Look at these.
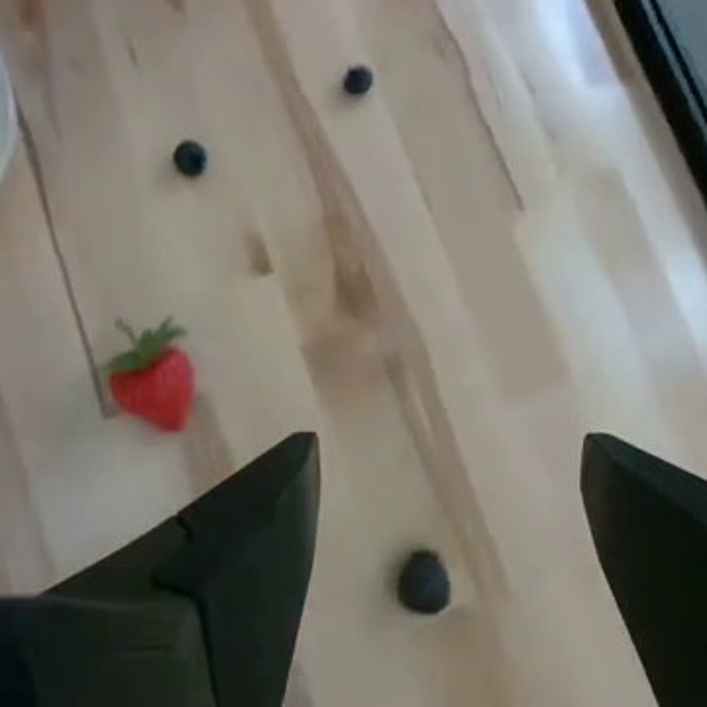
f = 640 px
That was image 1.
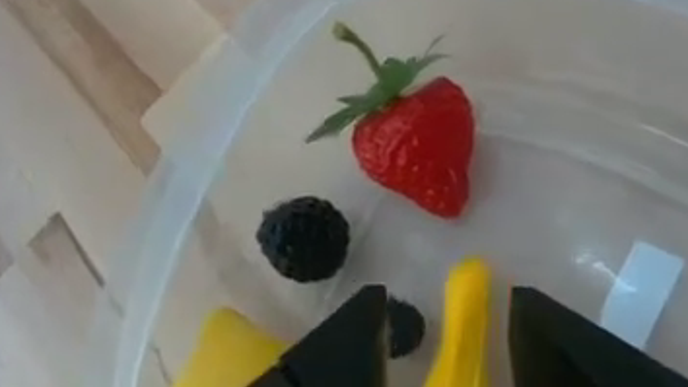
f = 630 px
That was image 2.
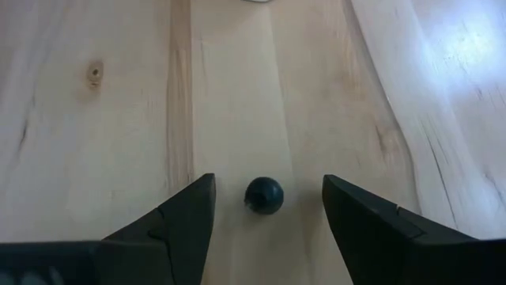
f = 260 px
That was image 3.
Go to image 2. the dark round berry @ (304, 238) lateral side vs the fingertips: Left.
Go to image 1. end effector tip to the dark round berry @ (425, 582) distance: 18.8 centimetres.
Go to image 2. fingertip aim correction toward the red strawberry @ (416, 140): Left 0.5 centimetres, up 1.9 centimetres.
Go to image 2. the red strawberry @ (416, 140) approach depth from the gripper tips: 4.3 centimetres.
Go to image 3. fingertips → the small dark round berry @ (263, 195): 0.7 centimetres.
